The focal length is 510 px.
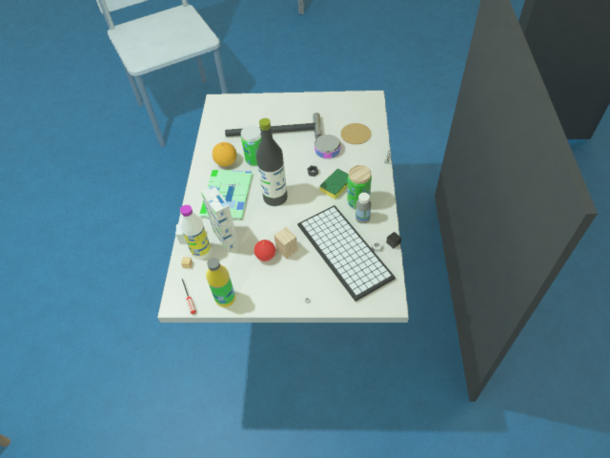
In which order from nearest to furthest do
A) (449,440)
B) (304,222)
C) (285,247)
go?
(285,247) → (304,222) → (449,440)

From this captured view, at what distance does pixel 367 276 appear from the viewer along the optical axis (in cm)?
136.8

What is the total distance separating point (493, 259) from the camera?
149.3 centimetres

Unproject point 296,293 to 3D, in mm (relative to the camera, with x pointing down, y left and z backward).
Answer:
(172, 22, -1365)

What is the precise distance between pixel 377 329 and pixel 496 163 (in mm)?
798

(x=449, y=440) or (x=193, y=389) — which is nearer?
(x=449, y=440)

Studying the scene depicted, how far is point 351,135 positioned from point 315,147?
0.476 feet

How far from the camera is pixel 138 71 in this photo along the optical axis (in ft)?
7.409

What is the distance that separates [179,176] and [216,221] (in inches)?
47.60

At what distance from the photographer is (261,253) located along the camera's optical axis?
1.392 m

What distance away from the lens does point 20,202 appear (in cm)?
243.3

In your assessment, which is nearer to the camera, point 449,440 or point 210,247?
point 210,247

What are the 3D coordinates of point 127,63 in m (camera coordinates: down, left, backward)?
(-0.742, 0.798, -2.290)

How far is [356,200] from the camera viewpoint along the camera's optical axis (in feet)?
4.895

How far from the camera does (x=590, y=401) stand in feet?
5.744

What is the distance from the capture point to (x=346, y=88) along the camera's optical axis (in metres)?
2.838

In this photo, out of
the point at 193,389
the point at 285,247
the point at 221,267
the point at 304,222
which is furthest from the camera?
the point at 193,389

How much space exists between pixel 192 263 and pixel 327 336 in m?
0.717

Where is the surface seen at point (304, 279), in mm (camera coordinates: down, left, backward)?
(136, 1, -1391)

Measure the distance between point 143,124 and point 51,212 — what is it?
0.673m

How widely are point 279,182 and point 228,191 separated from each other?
7.64 inches

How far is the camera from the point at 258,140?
1584mm
